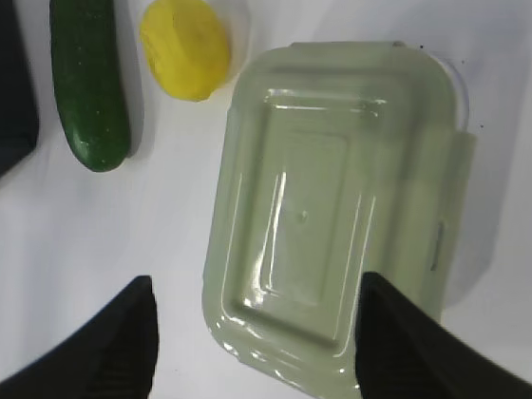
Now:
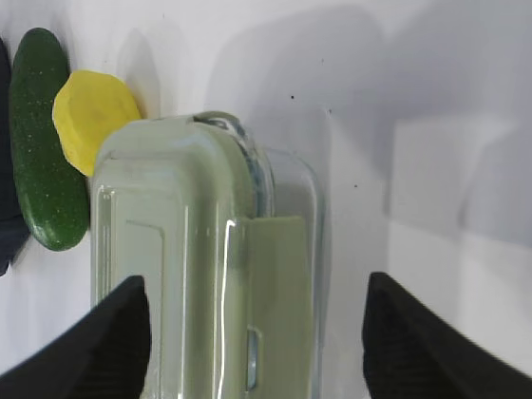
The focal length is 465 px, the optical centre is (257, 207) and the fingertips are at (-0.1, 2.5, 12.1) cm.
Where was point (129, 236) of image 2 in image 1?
[295, 143]
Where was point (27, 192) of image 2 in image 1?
[76, 106]
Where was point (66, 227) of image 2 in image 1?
[112, 148]
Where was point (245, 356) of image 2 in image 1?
[434, 243]
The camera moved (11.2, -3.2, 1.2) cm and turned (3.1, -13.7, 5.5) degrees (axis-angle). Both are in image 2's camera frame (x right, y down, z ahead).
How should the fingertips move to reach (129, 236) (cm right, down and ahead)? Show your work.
Match in image 1: (295, 143)
Lens distortion: small
With the camera's turn undone = (295, 143) rotated by (-3.1, 13.7, -5.5) degrees = (405, 157)
Disparity in x = 405 − 129 = 276 px
Pixels from centre = 405 − 257 = 148 px
Depth = (focal length × move right − pixels from centre × move ahead) / disparity = (465 × 11.2 − 148 × 1.2) / 276 = (5208 − 177.6) / 276 = 5030.4 / 276 = 18.2 cm
Right of the camera = (x − centre x) × depth / focal length = (129 − 257) × 18.2 / 465 = -5.0 cm
Down from the camera = (y − centre y) × depth / focal length = (236 − 207) × 18.2 / 465 = 1.1 cm
From the fingertips = (right, down, depth) − fingertips = (-5.0, 1.1, 18.2) − (-0.1, 2.5, 12.1) = (-4.9, -1.4, 6.1) cm
Would the fingertips close on that exact spot? no
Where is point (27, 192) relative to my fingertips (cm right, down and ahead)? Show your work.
Match in image 1: (76, 106)
Lens distortion: small
With the camera's turn undone = (76, 106) rotated by (-3.1, 13.7, -5.5) degrees = (189, 149)
Disparity in x = 189 − 27 = 162 px
Pixels from centre = 189 − 257 = -68 px
Depth = (focal length × move right − pixels from centre × move ahead) / disparity = (465 × 11.2 − (-68) × 1.2) / 162 = (5208 − (-81.6)) / 162 = 5289.6 / 162 = 32.7 cm
Right of the camera = (x − centre x) × depth / focal length = (27 − 257) × 32.7 / 465 = -16.2 cm
Down from the camera = (y − centre y) × depth / focal length = (192 − 207) × 32.7 / 465 = -1.1 cm
From the fingertips = (right, down, depth) − fingertips = (-16.2, -1.1, 32.7) − (-0.1, 2.5, 12.1) = (-16.1, -3.6, 20.6) cm
Would the fingertips close on that exact spot? no
